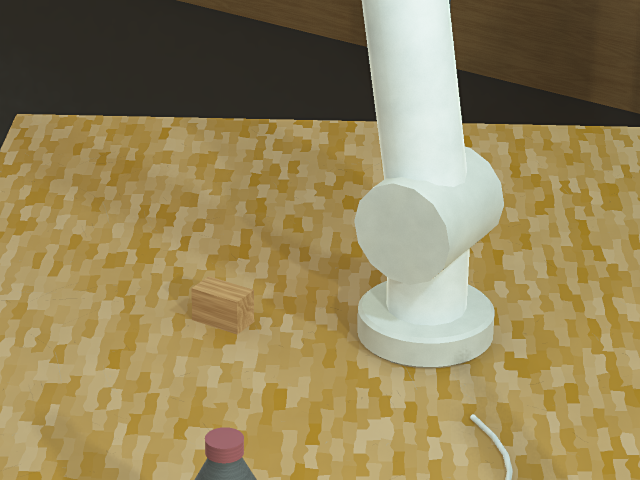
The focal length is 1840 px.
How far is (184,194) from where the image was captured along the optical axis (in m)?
2.191

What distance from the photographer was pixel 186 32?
4696 mm

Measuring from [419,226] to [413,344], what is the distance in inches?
4.99

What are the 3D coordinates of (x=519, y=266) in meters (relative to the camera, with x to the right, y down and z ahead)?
(0.221, 0.029, 2.034)

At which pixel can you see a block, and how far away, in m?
(222, 305), 1.889 m

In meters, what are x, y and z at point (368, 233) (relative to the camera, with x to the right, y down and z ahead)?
(0.048, -0.006, 1.809)

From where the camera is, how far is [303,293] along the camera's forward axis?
197.4cm

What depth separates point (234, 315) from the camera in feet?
6.185

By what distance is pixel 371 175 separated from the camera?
224.3 centimetres

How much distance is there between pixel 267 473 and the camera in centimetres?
166.9

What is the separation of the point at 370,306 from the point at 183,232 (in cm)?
31.5

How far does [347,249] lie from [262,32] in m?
2.695

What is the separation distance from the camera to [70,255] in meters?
2.048

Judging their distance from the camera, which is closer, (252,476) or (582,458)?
(252,476)

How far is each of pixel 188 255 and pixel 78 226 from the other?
148mm

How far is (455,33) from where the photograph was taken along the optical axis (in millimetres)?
4450

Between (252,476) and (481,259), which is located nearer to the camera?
(252,476)

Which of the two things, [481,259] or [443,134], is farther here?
[481,259]
